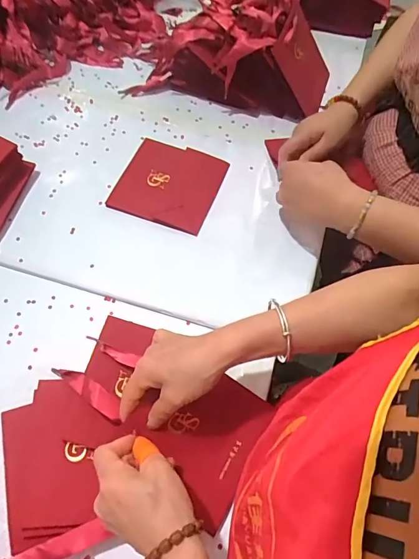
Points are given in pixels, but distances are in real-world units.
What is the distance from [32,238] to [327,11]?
650 millimetres

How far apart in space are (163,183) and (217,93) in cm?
18.7

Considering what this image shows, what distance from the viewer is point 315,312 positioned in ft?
1.131

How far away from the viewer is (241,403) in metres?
0.422

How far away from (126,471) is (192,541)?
72 mm

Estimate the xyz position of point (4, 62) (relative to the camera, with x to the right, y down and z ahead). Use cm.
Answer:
(-33.3, -35.4, 63.3)

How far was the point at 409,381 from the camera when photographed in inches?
7.06

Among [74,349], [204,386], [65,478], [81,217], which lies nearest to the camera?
[204,386]

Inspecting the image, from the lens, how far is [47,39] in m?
0.692

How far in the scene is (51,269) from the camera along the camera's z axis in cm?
51.1

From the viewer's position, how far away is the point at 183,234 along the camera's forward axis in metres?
0.530

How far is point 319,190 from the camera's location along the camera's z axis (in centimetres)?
45.7

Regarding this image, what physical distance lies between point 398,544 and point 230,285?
37.0 centimetres

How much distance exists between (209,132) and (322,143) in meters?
0.182

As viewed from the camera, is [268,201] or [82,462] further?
[268,201]

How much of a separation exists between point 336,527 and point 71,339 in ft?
1.226

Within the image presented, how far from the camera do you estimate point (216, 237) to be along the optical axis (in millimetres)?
531

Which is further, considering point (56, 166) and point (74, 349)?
point (56, 166)

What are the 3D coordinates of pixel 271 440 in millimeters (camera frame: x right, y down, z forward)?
(58, 149, 361)

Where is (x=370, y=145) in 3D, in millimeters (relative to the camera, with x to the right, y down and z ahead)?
(234, -196, 567)

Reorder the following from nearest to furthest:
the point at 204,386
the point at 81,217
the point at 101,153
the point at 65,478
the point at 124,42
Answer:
1. the point at 204,386
2. the point at 65,478
3. the point at 81,217
4. the point at 101,153
5. the point at 124,42

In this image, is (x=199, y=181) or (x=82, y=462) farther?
(x=199, y=181)

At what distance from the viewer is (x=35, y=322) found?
1.583 feet
